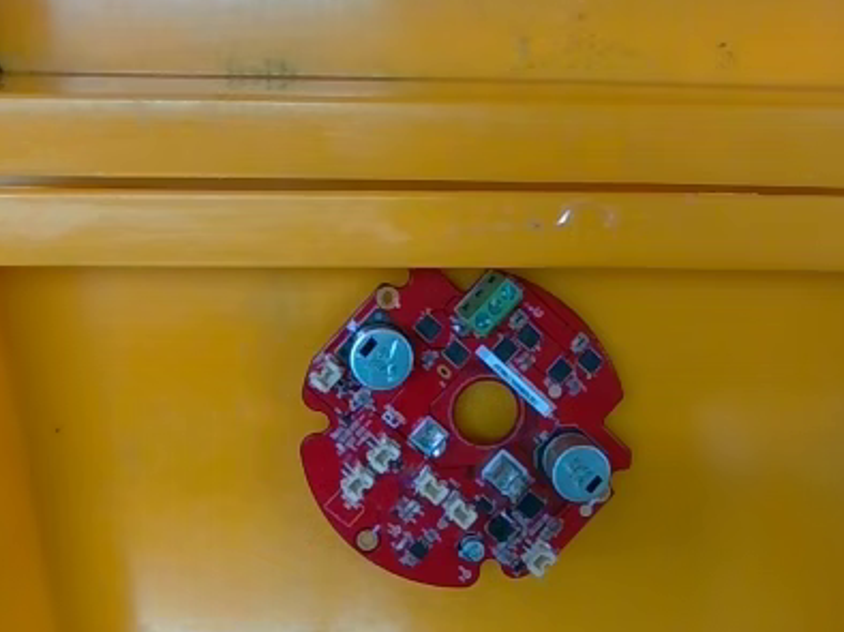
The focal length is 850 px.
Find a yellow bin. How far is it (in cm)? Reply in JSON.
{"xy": [731, 61], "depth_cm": 21.7}
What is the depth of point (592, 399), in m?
0.243
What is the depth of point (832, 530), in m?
0.264
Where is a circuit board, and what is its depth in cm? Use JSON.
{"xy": [390, 461], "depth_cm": 23.7}
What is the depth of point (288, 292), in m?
0.234
